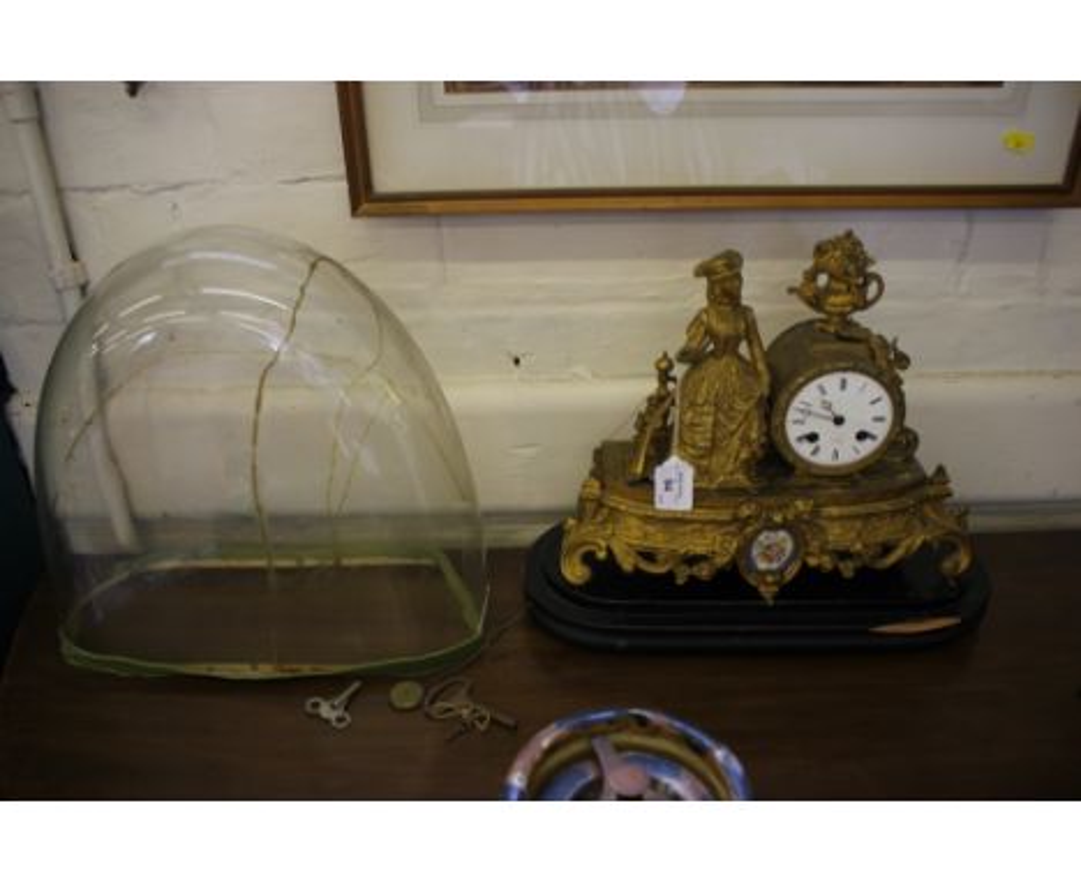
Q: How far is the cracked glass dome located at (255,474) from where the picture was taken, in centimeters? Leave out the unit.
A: 112.8
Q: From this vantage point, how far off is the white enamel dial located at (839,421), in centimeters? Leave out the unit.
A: 109.6
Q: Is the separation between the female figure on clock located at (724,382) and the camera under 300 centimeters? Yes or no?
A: yes
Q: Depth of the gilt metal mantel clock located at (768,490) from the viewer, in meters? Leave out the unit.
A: 1.116
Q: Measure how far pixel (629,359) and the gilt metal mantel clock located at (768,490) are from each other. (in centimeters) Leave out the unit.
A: 19.8
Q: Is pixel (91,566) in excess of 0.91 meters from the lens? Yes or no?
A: yes
